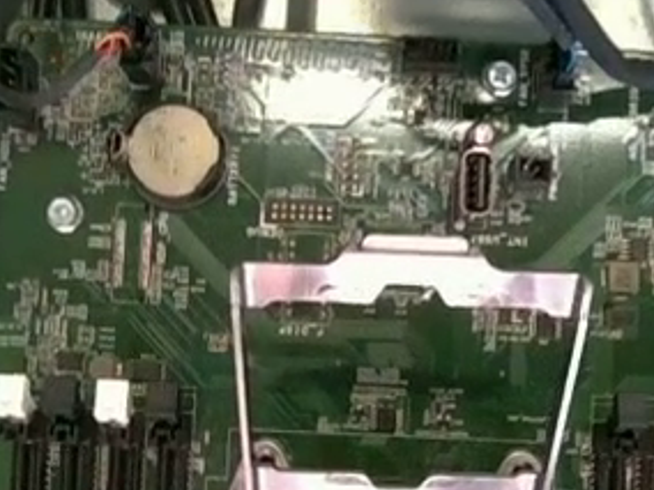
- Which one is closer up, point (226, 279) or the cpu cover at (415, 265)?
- The cpu cover at (415, 265).
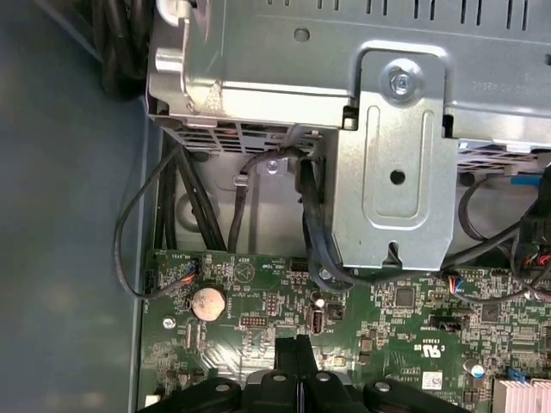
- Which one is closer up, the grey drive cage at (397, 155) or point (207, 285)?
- The grey drive cage at (397, 155).
